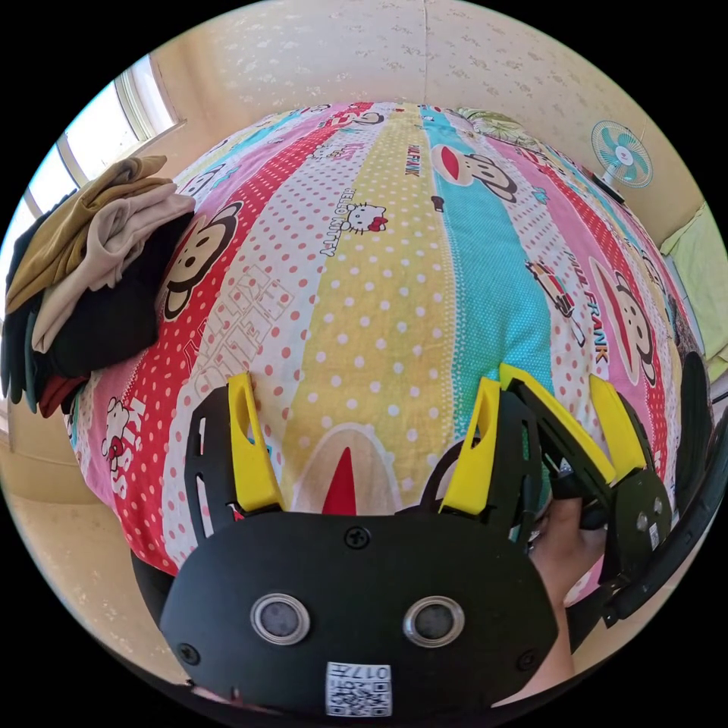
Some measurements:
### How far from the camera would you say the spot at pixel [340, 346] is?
0.131 metres.

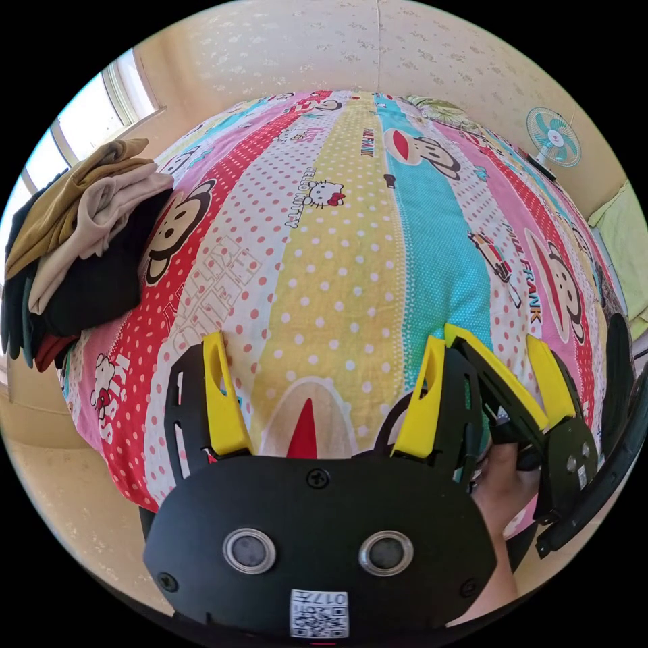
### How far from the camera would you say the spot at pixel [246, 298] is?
0.135 metres.

